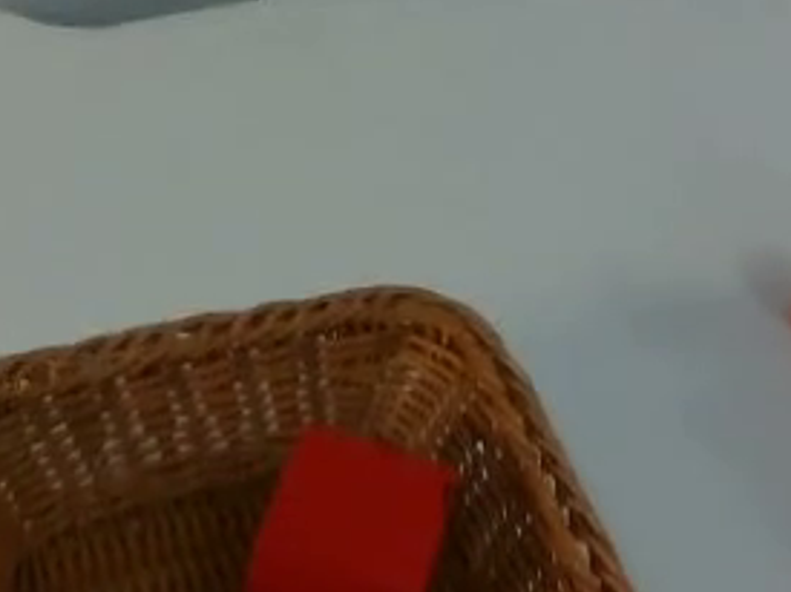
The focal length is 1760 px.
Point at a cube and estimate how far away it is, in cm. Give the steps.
Location: (352, 547)
Opposite edges: (260, 529), (430, 582)
Span in pixels = sqrt((430 - 260)**2 + (582 - 529)**2) = 178 px
True span ~ 4.8 cm
Distance from the camera = focal length * true span / span in pixels = 1760 * 4.8 / 178 = 47.5 cm
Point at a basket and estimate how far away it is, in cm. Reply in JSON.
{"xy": [205, 337], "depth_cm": 53.4}
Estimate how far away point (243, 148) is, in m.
0.687
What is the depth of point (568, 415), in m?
0.606
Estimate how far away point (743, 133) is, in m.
0.713
